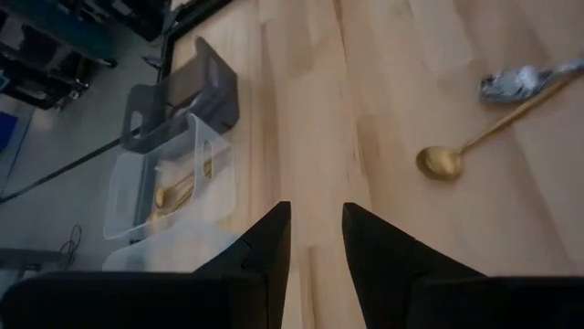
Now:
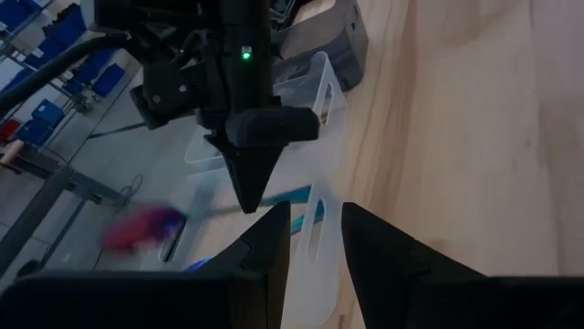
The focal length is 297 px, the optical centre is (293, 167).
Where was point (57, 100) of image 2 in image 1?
out of view
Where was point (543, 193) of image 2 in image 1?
[366, 194]
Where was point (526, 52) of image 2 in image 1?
[344, 77]
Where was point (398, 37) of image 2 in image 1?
[258, 69]
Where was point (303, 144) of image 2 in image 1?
[205, 188]
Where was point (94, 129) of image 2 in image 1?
[3, 191]
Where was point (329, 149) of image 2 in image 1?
[226, 187]
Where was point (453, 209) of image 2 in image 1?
[316, 220]
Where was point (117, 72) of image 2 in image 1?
[7, 121]
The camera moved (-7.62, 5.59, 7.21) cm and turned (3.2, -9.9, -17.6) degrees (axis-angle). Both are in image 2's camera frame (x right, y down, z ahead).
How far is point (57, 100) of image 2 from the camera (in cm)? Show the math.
In image 1: out of view, so can't triangulate
Estimated depth ~ 417.3 cm
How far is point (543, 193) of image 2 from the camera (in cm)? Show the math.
In image 1: (366, 194)
Lens distortion: small
With the camera's turn undone = (366, 194) rotated by (-3.2, 9.9, 17.6) degrees = (408, 243)
Disparity in x = 408 - 543 = -135 px
Pixels from centre = 408 - 293 = 115 px
Depth = (focal length * move right - pixels from centre * move ahead) / disparity = (297 * (-7.62) - 115 * 7.21) / (-135) = (-2263.14 - 829.15) / (-135) = -3092.29 / (-135) = 22.9 cm
